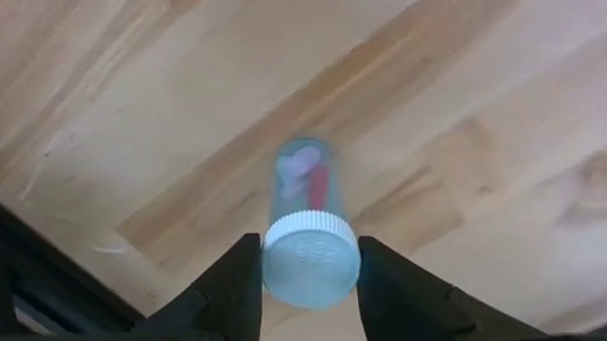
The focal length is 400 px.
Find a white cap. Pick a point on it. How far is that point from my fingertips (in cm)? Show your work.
Where the fingertips would meet: pixel (310, 252), depth ≈ 11.0 cm
White cap: pixel (310, 252), depth ≈ 9.3 cm
Ahead = object depth − fingertip depth = 9.3 − 11.0 = -1.7 cm
Right of the fingertips ≈ -0.2 cm
Down from the fingertips ≈ -0.3 cm
Total distance = √(ahead² + right² + down²) = √((-1.7)² + (-0.2)² + (-0.3)²) = 1.7 cm
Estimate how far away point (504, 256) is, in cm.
18.0
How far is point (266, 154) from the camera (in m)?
0.15
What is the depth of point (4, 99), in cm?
14.5
